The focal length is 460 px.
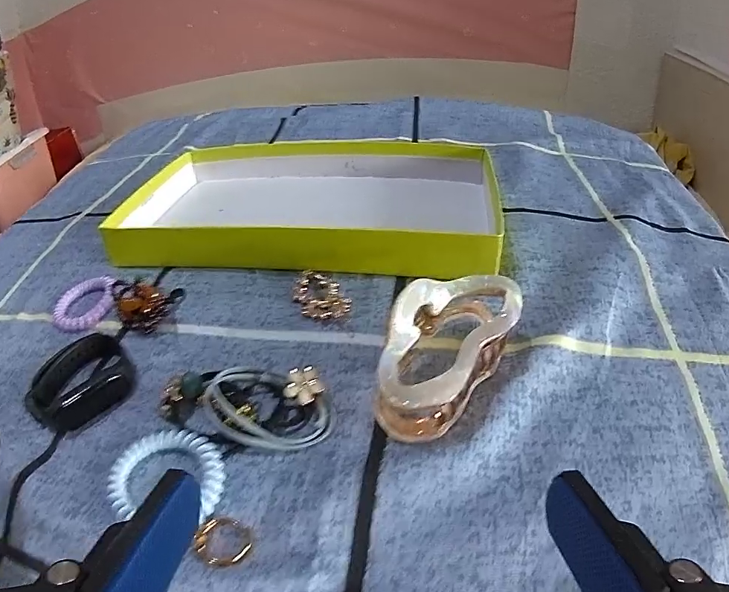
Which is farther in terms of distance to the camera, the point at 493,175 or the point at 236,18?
the point at 236,18

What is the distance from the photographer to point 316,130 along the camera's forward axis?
51.1 centimetres

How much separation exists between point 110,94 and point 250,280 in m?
1.735

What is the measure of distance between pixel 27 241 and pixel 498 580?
49.1cm

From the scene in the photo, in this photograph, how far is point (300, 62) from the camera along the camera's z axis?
4.488ft

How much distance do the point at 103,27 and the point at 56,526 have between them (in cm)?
185.5

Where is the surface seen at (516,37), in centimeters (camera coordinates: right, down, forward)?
(45.7, -81.1, 119.5)

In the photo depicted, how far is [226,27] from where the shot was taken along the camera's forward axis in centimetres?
131.5

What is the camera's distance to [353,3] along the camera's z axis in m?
1.220

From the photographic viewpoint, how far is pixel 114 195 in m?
0.433

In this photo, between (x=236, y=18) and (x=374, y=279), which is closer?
(x=374, y=279)

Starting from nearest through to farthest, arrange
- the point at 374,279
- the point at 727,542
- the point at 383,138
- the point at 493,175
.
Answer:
1. the point at 727,542
2. the point at 374,279
3. the point at 493,175
4. the point at 383,138

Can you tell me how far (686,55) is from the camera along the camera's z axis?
95.2cm

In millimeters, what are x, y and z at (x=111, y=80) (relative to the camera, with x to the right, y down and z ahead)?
(-985, -880, 1461)

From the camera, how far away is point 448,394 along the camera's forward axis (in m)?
0.168

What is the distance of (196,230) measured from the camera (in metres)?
0.278

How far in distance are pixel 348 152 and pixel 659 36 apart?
133.5 centimetres

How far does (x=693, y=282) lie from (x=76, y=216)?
1.815 ft

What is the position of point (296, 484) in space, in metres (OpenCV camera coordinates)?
(-0.028, 0.075, 0.170)

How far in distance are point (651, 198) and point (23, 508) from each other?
0.515 meters

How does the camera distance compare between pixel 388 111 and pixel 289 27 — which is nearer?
pixel 388 111

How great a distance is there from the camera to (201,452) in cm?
17.8

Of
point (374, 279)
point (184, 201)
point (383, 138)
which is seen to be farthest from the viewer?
point (383, 138)
